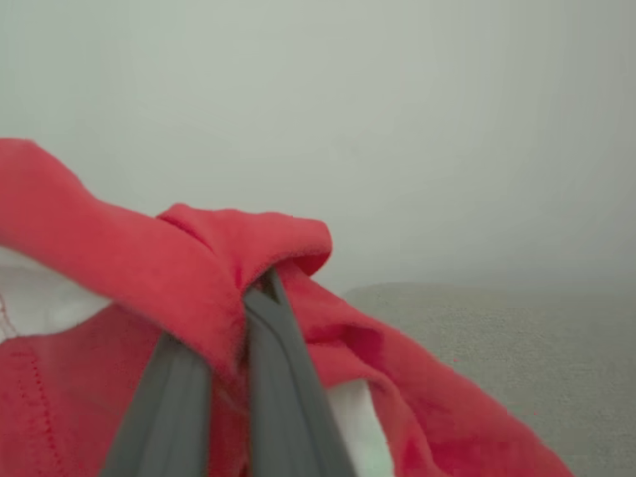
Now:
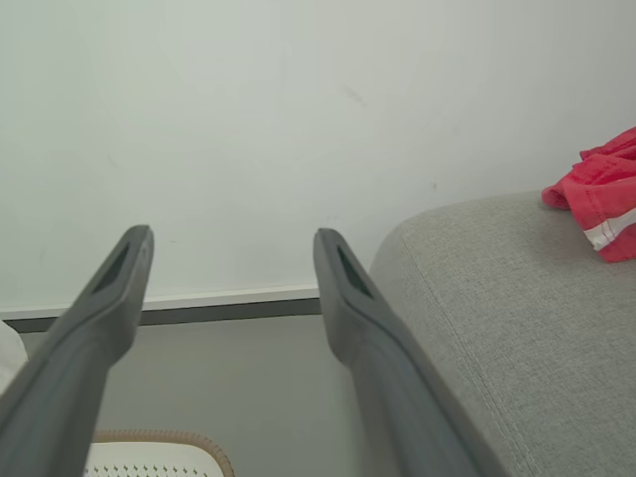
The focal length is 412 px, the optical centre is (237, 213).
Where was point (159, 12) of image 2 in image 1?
[178, 46]
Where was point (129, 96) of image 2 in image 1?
[139, 118]
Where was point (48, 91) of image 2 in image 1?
[66, 100]
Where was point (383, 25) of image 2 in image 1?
[393, 97]
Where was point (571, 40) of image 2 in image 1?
[586, 146]
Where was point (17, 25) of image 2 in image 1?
[47, 35]
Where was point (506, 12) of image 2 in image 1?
[521, 106]
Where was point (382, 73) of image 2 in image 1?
[385, 142]
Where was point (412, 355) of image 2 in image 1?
on the gripper
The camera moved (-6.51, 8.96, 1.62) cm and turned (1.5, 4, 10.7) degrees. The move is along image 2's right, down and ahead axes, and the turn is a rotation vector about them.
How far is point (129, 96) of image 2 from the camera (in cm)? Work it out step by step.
In image 1: (139, 118)
Lens distortion: small
Without the rotation = (139, 118) rotated by (-1.5, -4, -10.7) degrees = (93, 150)
Disparity in y = 150 - 96 = 54 px
Pixels from centre = 150 - 213 = -63 px
Depth = (focal length × move down - pixels from centre × move ahead) / disparity = (412 × 8.96 - (-63) × 1.62) / 54 = (3691.52 - (-102.06)) / 54 = 3793.58 / 54 = 70.3 cm
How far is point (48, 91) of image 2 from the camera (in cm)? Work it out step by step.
In image 1: (66, 100)
Lens distortion: small
Without the rotation = (66, 100) rotated by (-1.5, -4, -10.7) degrees = (15, 145)
Disparity in y = 145 - 91 = 54 px
Pixels from centre = 145 - 213 = -68 px
Depth = (focal length × move down - pixels from centre × move ahead) / disparity = (412 × 8.96 - (-68) × 1.62) / 54 = (3691.52 - (-110.16)) / 54 = 3801.68 / 54 = 70.4 cm
